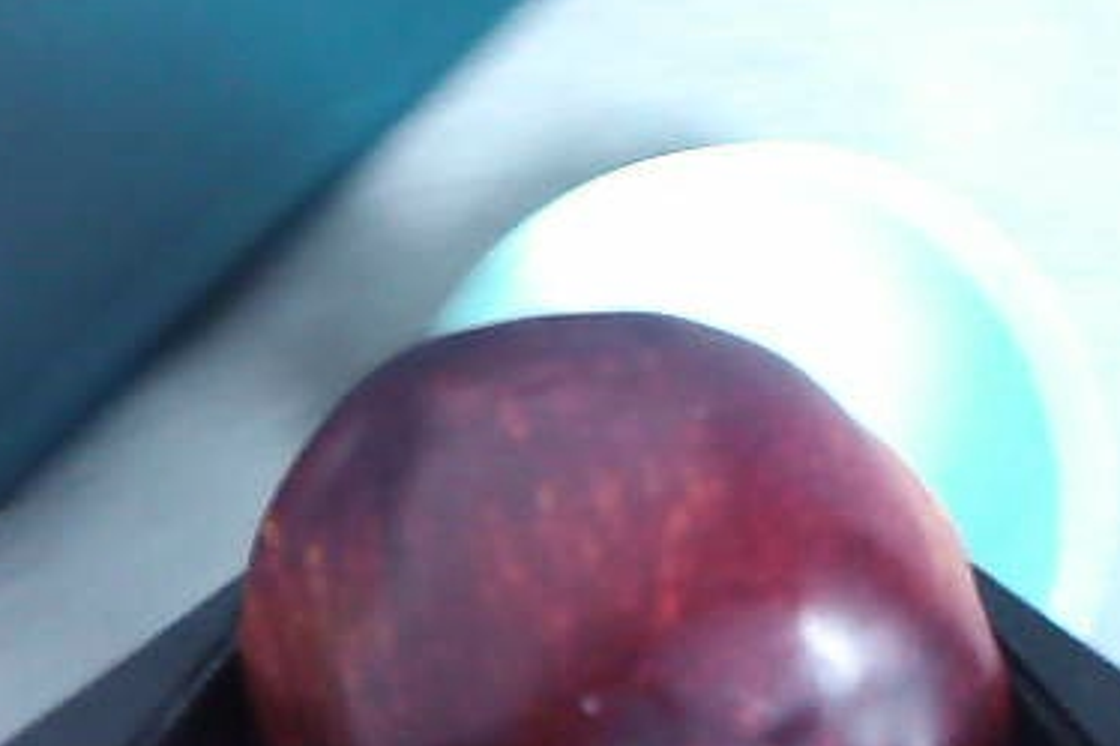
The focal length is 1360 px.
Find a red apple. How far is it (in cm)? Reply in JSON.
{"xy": [627, 678], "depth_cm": 8.6}
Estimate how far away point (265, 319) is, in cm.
29.2
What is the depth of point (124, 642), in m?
0.27
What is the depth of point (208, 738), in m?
0.10
